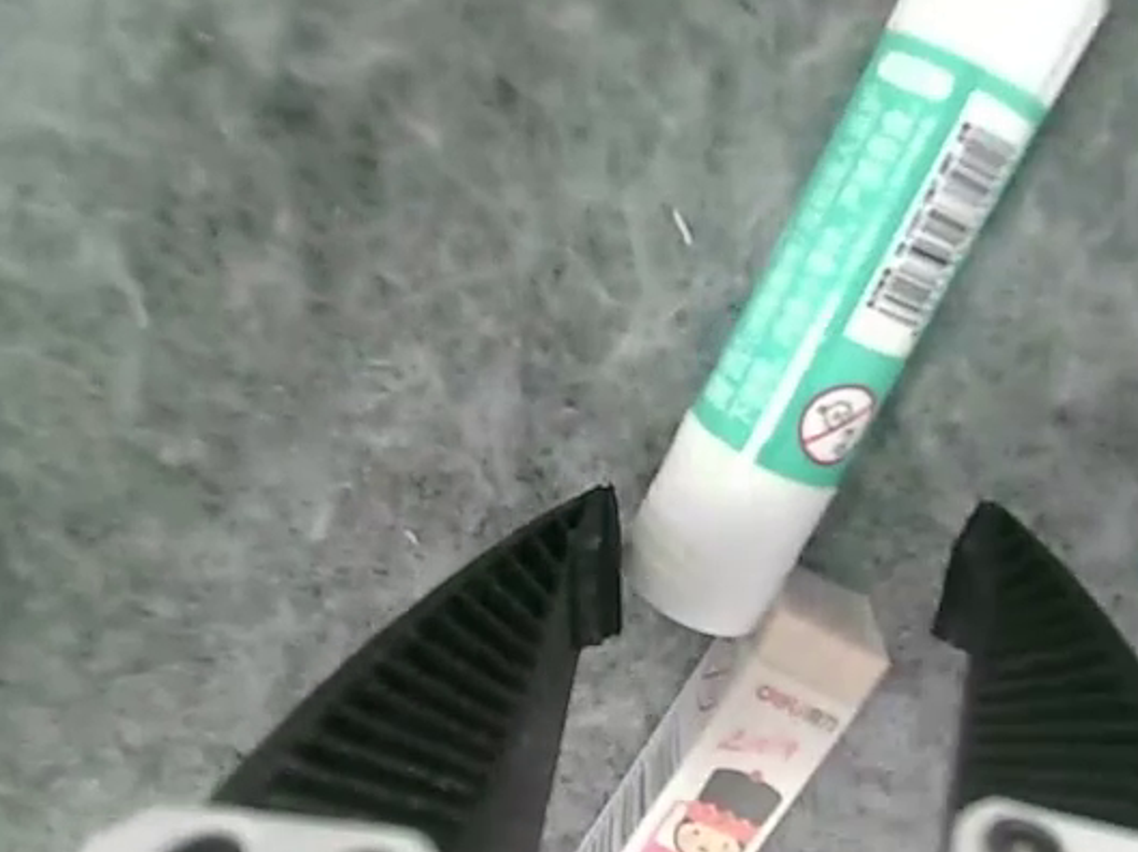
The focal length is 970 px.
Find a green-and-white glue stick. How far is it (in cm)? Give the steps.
Pixel: (868, 265)
Edge pixels: (779, 238), (929, 323)
Size in pixels = √((929 - 779)² + (323 - 238)²) = 172 px
Physical size ≈ 2.0 cm
Distance = focal length · physical size / size in pixels = 970 · 2.0 / 172 = 11.3 cm
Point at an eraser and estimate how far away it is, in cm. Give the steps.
Pixel: (749, 760)
Edge pixels: (669, 709), (796, 798)
Size in pixels = √((796 - 669)² + (798 - 709)²) = 155 px
Physical size ≈ 2.1 cm
Distance = focal length · physical size / size in pixels = 970 · 2.1 / 155 = 13.1 cm
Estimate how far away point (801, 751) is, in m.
0.124
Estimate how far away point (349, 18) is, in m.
0.112
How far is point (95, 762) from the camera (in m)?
0.140
